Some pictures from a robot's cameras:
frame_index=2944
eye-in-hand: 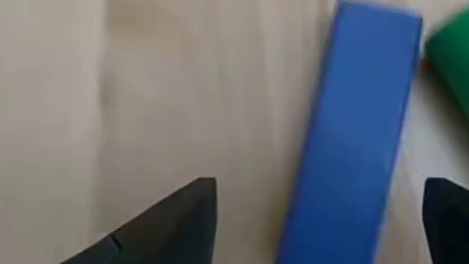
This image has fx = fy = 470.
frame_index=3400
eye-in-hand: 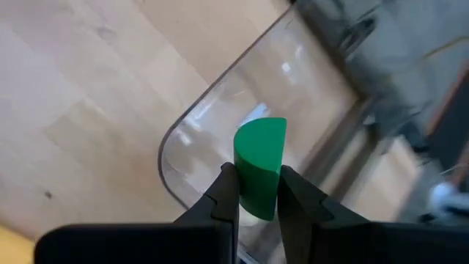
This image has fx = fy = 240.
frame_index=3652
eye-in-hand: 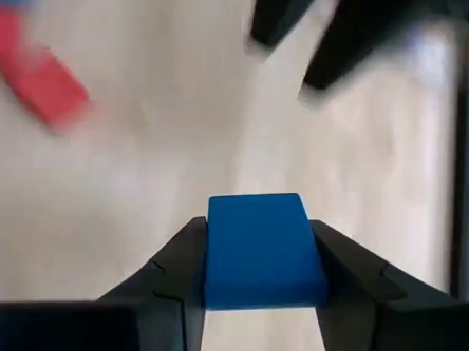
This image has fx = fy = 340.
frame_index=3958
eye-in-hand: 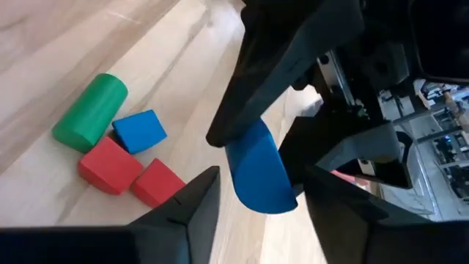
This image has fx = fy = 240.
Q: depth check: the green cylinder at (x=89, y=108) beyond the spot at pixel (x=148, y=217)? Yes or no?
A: Yes
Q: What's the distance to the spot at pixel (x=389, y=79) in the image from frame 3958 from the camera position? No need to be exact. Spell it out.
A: Thirteen centimetres
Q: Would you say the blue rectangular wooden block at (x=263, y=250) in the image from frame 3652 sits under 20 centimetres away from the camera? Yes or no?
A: Yes
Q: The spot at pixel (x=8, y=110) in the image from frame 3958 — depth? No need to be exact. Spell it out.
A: Seventeen centimetres
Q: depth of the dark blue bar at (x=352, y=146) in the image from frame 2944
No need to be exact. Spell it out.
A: Twelve centimetres
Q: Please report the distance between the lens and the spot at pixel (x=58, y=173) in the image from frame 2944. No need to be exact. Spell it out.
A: Fourteen centimetres
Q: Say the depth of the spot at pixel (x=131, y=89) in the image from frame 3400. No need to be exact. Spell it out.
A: Twenty-three centimetres
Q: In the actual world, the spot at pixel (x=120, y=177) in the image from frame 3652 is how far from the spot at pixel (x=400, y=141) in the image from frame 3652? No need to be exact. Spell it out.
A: Thirty centimetres
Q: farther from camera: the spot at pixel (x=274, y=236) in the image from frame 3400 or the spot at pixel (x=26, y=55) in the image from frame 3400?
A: The spot at pixel (x=274, y=236) in the image from frame 3400
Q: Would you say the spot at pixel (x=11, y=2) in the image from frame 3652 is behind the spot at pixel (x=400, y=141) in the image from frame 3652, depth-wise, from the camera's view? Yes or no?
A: No
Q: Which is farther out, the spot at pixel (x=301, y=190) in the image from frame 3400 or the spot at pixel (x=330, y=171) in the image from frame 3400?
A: The spot at pixel (x=330, y=171) in the image from frame 3400
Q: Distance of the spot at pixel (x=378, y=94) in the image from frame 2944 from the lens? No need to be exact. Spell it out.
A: Twelve centimetres
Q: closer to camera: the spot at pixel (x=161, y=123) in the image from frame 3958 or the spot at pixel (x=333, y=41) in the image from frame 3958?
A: The spot at pixel (x=333, y=41) in the image from frame 3958
